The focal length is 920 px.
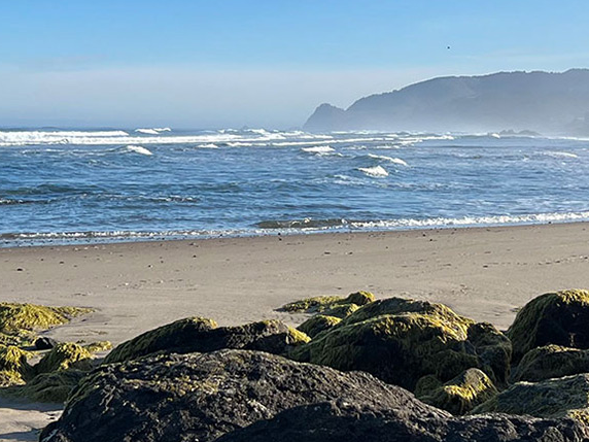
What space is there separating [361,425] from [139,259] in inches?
440

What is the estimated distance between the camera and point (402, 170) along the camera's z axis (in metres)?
36.6

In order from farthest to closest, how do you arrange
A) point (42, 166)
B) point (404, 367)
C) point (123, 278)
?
point (42, 166)
point (123, 278)
point (404, 367)

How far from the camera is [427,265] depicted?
1183 cm

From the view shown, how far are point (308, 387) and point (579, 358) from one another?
8.06ft

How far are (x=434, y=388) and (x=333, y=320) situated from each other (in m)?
2.07

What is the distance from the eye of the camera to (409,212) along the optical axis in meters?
20.4

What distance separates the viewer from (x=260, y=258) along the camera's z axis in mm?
13161

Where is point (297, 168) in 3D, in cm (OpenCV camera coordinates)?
(16, -212, 3739)

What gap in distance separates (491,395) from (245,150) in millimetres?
52456

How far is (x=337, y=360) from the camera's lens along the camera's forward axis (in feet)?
17.8

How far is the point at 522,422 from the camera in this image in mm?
2459

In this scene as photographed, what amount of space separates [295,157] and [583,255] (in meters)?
36.7

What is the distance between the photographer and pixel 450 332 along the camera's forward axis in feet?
18.3

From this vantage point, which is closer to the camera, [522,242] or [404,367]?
[404,367]

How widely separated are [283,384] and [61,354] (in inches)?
153

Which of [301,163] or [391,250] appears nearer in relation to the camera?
[391,250]

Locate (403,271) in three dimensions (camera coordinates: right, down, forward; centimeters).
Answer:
(136, 63, 1138)

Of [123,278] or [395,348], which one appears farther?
[123,278]

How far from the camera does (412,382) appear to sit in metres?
5.31

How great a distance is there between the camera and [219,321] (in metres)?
8.59

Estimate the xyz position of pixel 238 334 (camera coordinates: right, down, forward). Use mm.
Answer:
(-335, 700, 5778)

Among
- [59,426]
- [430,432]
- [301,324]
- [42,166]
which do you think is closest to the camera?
[430,432]
